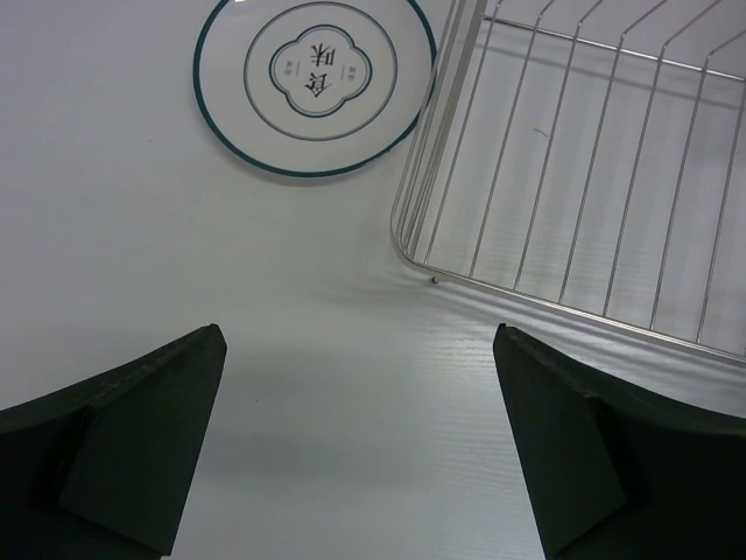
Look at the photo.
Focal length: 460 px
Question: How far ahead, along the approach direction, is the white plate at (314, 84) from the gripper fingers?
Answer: 25.6cm

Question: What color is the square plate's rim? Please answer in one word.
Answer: Round; its rim is teal.

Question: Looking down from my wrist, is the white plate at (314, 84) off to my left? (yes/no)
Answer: yes

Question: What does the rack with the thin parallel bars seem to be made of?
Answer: It seems to be made of metal wire.

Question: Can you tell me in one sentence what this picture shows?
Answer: A gripper's two dark fingers reach over a pale surface holding a round plate with Chinese characters and a wire rack.

